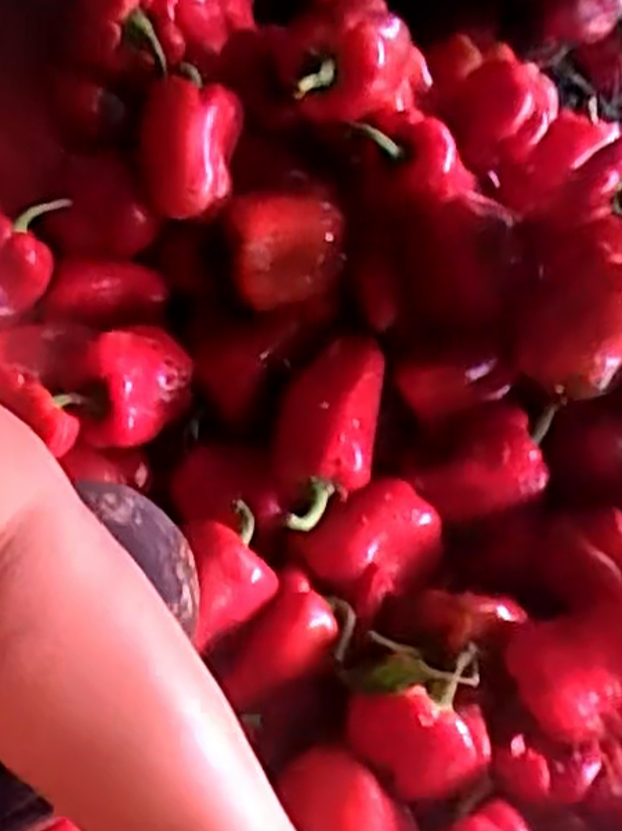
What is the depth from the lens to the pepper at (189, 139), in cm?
76.6
